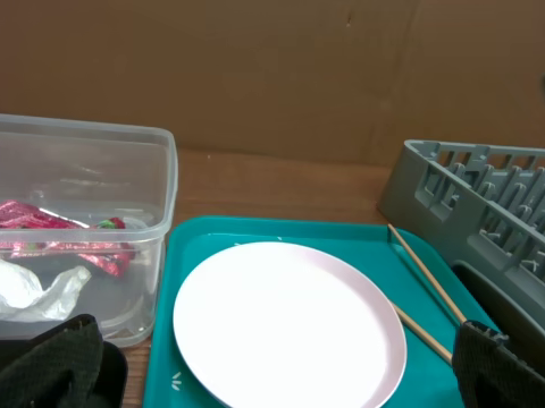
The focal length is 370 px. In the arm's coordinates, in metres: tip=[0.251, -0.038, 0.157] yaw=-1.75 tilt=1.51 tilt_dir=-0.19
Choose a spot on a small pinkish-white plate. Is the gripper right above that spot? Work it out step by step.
Small pinkish-white plate: at (290, 333)
Where the gripper would land: below the picture
Error right in the picture ≈ 0.040 m
Error up in the picture ≈ 0.143 m
Picture right, in the arm's axes = (cos(yaw), sin(yaw)) = (cos(-1.75), sin(-1.75)) = (-0.178, -0.984)
Picture up, in the arm's axes = (-sin(yaw), cos(yaw)) = (0.984, -0.178)
Move = error right * picture right + error up * picture up = 0.040 * (-0.178, -0.984) + 0.143 * (0.984, -0.178) = (0.134, -0.065) m
New position = tip + move = (0.251, -0.038) + (0.134, -0.065) = (0.385, -0.103) m
Distance to move = sqrt(0.134^2 + (-0.065)^2) = 0.149 m
Lined up (within 0.02 m)? 0.149 >= 0.02, so no
